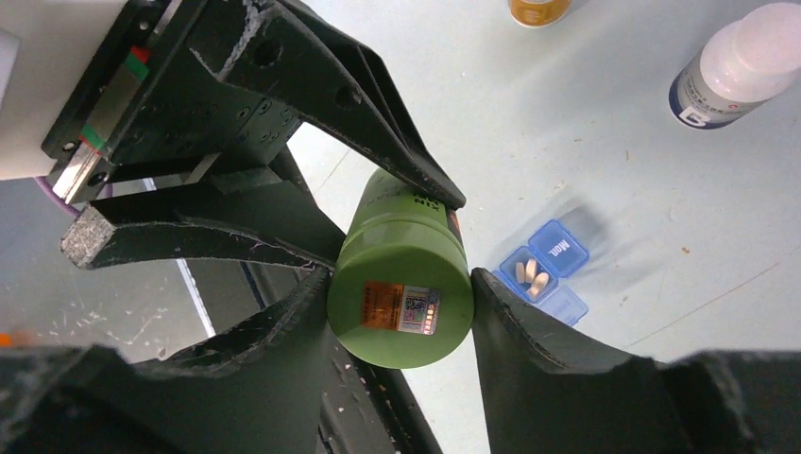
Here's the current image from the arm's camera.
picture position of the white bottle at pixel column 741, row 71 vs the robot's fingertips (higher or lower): Higher.
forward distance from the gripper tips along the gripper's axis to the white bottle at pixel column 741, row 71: 12.8 cm.
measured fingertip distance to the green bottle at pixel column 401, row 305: 2.0 cm.
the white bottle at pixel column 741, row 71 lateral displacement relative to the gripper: Right by 18.7 cm.
